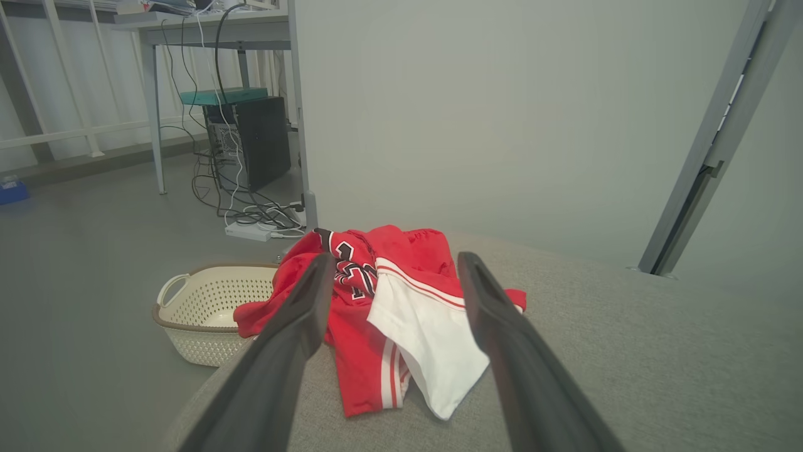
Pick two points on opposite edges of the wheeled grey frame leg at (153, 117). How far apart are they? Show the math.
Physical size ≈ 75.2 cm
Edges: (147, 43), (160, 193)
Size in the image = sqrt((160 - 147)^2 + (193 - 43)^2) = 151 px
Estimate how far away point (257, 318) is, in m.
0.357
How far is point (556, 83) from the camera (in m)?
0.643
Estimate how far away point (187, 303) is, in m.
0.774
